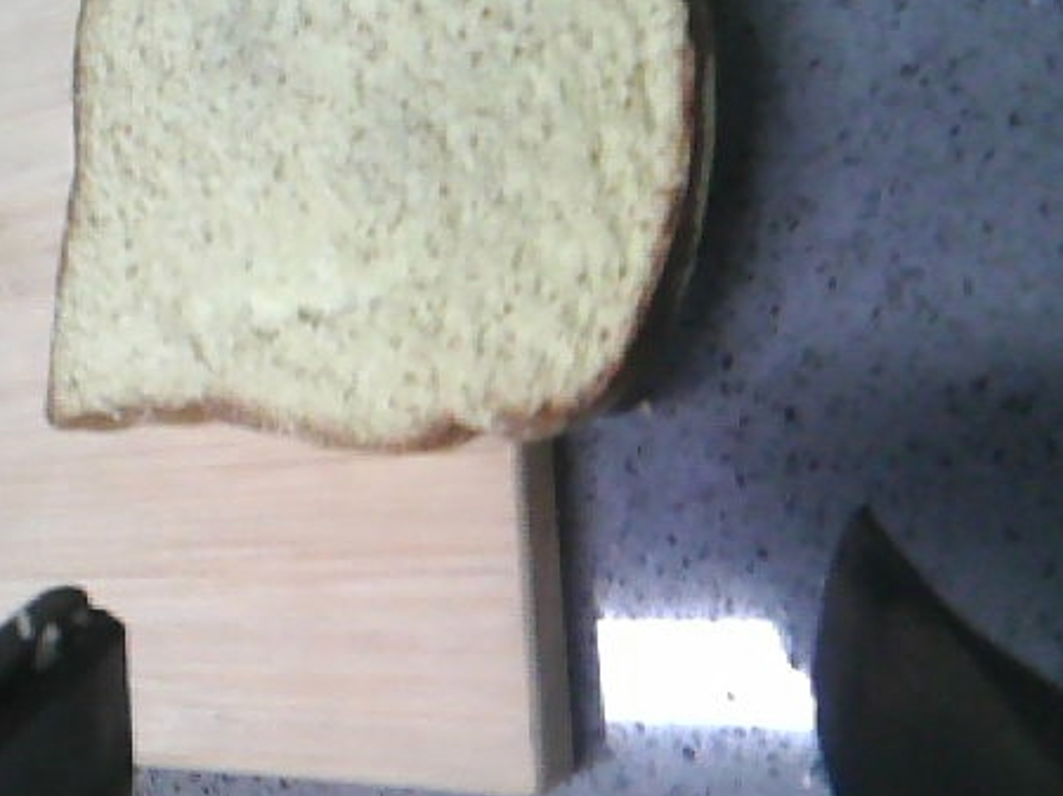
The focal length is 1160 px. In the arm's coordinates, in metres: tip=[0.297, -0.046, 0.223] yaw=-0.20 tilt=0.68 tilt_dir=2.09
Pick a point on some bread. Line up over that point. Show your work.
Bread: pixel (386, 98)
Spot straight below the gripper: (756, 584)
Gap right in the picture: about -0.057 m
Gap up in the picture: about 0.094 m
Picture right, in the arm's axes = (cos(yaw), sin(yaw)) = (cos(-0.20), sin(-0.20)) = (0.980, -0.199)
Picture up, in the arm's axes = (-sin(yaw), cos(yaw)) = (0.199, 0.980)
Move = gap right * picture right + gap up * picture up = -0.057 * (0.980, -0.199) + 0.094 * (0.199, 0.980) = (-0.037, 0.103) m
New position = tip + move = (0.297, -0.046) + (-0.037, 0.103) = (0.260, 0.057) m
Distance to move = sqrt((-0.037)^2 + 0.103^2) = 0.109 m
Lined up before moving (within 0.02 m)? 0.109 >= 0.02, so no
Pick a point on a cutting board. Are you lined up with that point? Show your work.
Cutting board: pixel (343, 617)
Spot straight below the gripper: (756, 584)
Gap right in the picture: about -0.081 m
Gap up in the picture: about -0.007 m
Picture right, in the arm's axes = (cos(yaw), sin(yaw)) = (cos(-0.20), sin(-0.20)) = (0.980, -0.199)
Picture up, in the arm's axes = (-sin(yaw), cos(yaw)) = (0.199, 0.980)
Move = gap right * picture right + gap up * picture up = -0.081 * (0.980, -0.199) + (-0.007) * (0.199, 0.980) = (-0.081, 0.009) m
New position = tip + move = (0.297, -0.046) + (-0.081, 0.009) = (0.216, -0.037) m
Distance to move = sqrt((-0.081)^2 + 0.009^2) = 0.081 m
Lined up (within 0.02 m)? 0.081 >= 0.02, so no
